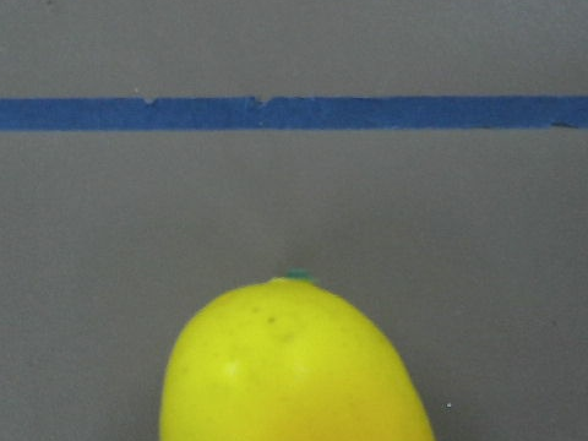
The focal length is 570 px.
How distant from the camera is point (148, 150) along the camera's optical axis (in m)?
0.166

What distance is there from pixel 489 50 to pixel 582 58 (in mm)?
27

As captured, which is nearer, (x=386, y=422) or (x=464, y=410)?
(x=386, y=422)

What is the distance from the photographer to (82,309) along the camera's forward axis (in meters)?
0.160

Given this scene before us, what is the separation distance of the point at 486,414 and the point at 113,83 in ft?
0.467

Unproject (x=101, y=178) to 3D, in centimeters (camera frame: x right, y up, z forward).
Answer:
(-5.7, 1.2, 16.4)

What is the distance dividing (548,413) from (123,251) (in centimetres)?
12.8

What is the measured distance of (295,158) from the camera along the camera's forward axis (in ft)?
0.546

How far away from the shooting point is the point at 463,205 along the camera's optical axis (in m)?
0.166

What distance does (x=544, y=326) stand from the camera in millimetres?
163

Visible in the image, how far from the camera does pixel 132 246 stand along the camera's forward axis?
0.163 metres

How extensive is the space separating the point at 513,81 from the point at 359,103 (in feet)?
0.149

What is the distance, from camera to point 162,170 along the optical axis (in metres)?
0.165

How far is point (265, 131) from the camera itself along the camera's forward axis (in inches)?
6.58

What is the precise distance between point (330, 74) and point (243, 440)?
0.108 m

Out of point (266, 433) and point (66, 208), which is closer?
point (266, 433)

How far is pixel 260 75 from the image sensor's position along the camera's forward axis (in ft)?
0.555

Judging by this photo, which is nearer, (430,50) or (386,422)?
(386,422)

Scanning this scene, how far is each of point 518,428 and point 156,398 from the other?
0.101m

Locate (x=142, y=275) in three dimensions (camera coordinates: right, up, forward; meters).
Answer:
(-0.044, -0.016, 0.162)

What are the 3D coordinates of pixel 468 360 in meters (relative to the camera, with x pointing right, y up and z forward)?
(0.048, -0.039, 0.160)
